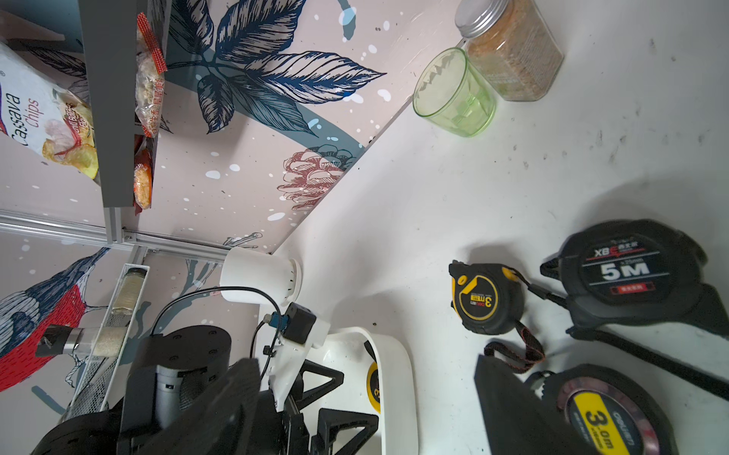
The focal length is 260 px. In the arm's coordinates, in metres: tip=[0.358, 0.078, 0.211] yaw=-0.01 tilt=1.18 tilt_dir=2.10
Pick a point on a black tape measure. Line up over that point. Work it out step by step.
Black tape measure: pixel (616, 416)
Going straight down, the gripper lands at: (559, 365)
Offset right in the image ≈ 0.034 m
Offset up in the image ≈ -0.025 m
Image right, in the arm's axes = (cos(yaw), sin(yaw)) = (cos(-0.01), sin(-0.01)) = (1.000, -0.010)
Image up, in the arm's axes = (-sin(yaw), cos(yaw)) = (0.010, 1.000)
Move = offset right * image right + offset up * image up = 0.034 * (1.000, -0.010) + (-0.025) * (0.010, 1.000) = (0.034, -0.025) m
New position = tip + move = (0.358, 0.078) + (0.034, -0.025) = (0.392, 0.053) m
Distance to move = sqrt(0.034^2 + (-0.025)^2) = 0.042 m
Lined up before moving (within 0.02 m)? 0.042 >= 0.02, so no
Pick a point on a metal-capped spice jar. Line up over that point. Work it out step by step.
Metal-capped spice jar: pixel (512, 49)
Going straight down, the gripper lands at: (559, 365)
Offset right in the image ≈ 0.055 m, after correcting for the viewing angle (in raw pixels, the point is left of the landing spot)
Offset up in the image ≈ 0.233 m
Image right, in the arm's axes = (cos(yaw), sin(yaw)) = (cos(-0.01), sin(-0.01)) = (1.000, -0.010)
Image up, in the arm's axes = (-sin(yaw), cos(yaw)) = (0.010, 1.000)
Move = offset right * image right + offset up * image up = 0.055 * (1.000, -0.010) + 0.233 * (0.010, 1.000) = (0.057, 0.232) m
New position = tip + move = (0.358, 0.078) + (0.057, 0.232) = (0.415, 0.310) m
Distance to move = sqrt(0.057^2 + 0.232^2) = 0.239 m
Lined up before moving (within 0.02 m)? 0.239 >= 0.02, so no
